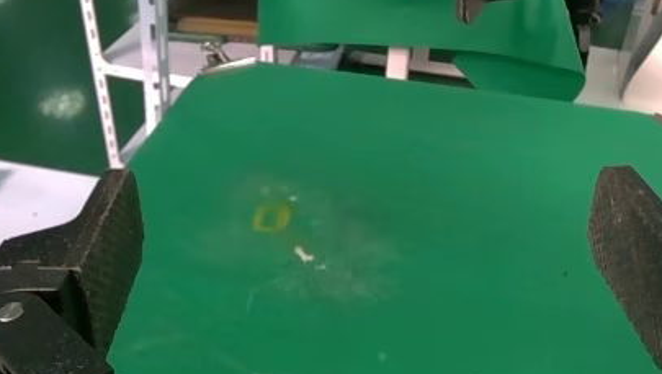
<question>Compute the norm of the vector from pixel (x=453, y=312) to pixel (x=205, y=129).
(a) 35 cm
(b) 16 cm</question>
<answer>(a)</answer>
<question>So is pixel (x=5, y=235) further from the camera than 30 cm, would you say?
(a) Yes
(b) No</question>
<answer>(a)</answer>
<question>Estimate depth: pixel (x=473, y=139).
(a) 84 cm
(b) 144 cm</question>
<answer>(a)</answer>
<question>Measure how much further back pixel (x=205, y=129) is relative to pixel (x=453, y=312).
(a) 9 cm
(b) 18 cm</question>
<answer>(b)</answer>
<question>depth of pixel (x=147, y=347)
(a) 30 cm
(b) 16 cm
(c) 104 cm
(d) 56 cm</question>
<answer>(d)</answer>
